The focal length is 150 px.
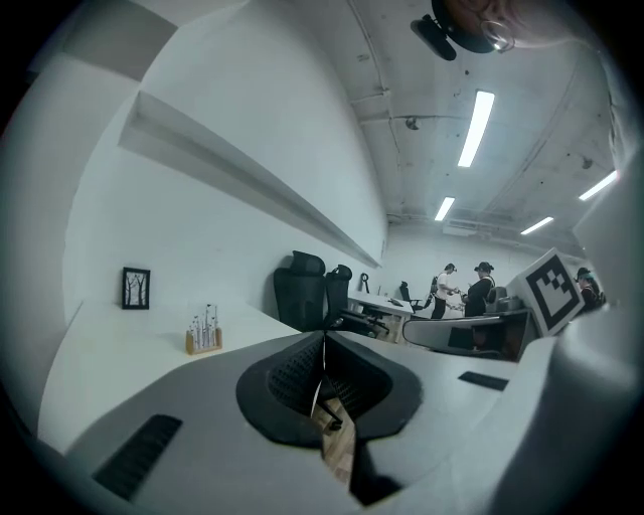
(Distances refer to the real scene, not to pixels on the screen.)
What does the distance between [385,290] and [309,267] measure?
3763 millimetres

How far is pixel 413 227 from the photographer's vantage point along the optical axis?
4.25 m

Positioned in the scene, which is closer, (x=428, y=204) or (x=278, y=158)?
(x=278, y=158)

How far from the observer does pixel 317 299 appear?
1267 millimetres

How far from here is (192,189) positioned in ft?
1.69

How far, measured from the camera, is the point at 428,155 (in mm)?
1973

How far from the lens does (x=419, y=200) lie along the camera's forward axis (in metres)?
3.30

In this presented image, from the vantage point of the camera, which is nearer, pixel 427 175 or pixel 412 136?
pixel 412 136

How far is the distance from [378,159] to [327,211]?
2044 millimetres

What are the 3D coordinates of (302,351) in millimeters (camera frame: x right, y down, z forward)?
(-12, 55, 81)

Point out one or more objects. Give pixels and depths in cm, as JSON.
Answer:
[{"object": "holder", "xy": [204, 334], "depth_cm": 33.6}]

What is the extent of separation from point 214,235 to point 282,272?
0.49m

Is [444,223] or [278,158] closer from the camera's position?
[278,158]

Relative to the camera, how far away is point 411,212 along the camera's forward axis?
12.858 ft

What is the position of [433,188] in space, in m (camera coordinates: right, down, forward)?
(2.403, -1.537, 2.732)

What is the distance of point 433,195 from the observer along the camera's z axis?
2.95 metres

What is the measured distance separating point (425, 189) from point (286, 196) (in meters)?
3.34

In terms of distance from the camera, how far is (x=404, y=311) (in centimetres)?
165.3
